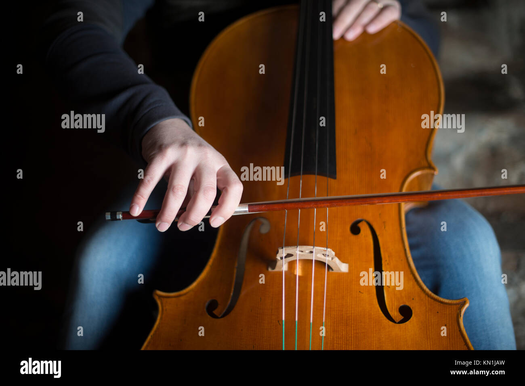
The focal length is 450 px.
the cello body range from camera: 60 cm.
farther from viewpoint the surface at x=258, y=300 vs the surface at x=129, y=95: The surface at x=129, y=95.
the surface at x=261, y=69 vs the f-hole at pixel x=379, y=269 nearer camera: The f-hole at pixel x=379, y=269.
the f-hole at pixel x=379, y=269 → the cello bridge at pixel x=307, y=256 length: 10 cm.
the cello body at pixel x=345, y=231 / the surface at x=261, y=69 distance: 33 cm.
